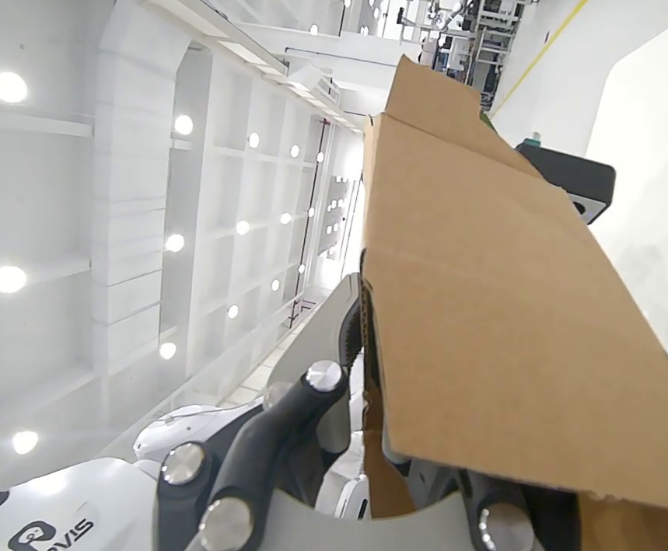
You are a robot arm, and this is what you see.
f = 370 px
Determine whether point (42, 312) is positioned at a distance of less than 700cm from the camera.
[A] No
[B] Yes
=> [B]
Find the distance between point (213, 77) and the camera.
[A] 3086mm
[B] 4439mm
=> [B]
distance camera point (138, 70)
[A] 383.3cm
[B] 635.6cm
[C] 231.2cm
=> [A]
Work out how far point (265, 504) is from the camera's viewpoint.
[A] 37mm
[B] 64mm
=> [B]
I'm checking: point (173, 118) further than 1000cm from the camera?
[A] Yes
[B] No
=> [B]
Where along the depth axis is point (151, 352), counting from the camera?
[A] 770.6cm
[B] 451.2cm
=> [B]
